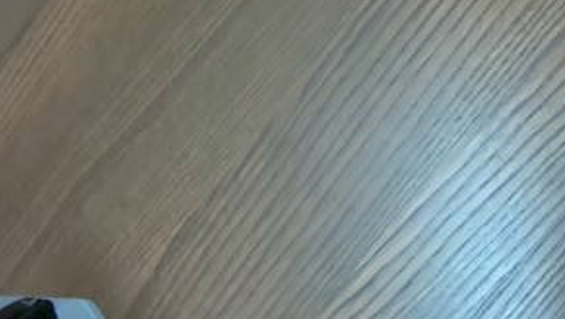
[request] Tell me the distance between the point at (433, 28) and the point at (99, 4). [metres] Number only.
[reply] 0.301
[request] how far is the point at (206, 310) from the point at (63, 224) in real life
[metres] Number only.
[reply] 0.155
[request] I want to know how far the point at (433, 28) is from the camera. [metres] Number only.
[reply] 0.417
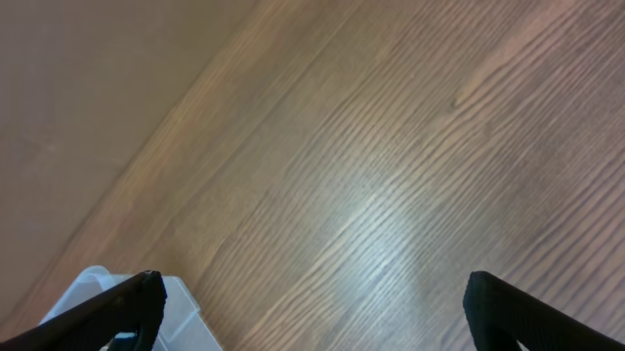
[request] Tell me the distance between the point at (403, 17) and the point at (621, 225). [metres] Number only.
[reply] 0.351
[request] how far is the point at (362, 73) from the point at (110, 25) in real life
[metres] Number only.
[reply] 0.355
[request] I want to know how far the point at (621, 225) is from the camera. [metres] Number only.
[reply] 0.312
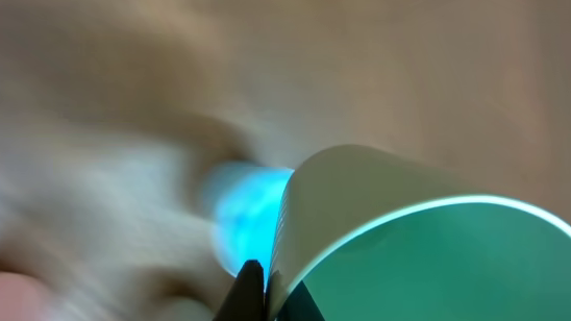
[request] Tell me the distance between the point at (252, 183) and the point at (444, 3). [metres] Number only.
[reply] 0.302
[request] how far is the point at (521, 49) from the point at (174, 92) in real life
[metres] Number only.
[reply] 0.435
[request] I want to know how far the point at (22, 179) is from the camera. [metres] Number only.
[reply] 0.211
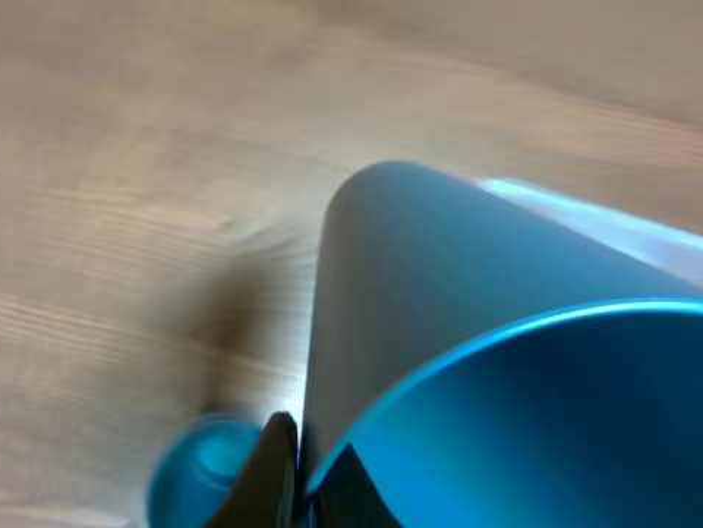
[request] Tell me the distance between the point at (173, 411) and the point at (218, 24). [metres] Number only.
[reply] 0.394
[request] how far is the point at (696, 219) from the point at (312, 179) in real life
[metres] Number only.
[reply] 0.445
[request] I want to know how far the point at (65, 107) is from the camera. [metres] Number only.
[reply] 0.441
